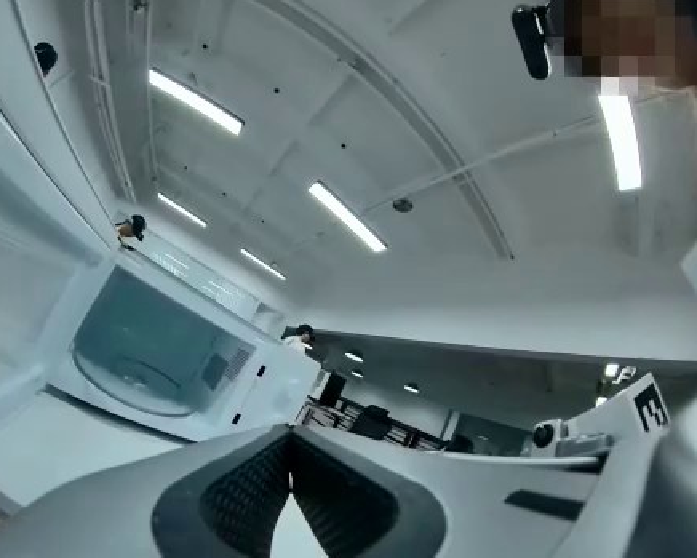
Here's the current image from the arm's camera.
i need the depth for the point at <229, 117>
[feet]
7.0 feet
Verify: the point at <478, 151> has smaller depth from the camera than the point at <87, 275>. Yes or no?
No
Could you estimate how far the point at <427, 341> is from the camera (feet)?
10.8 feet
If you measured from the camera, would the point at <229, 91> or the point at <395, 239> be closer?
The point at <229, 91>
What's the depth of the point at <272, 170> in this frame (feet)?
12.1 feet
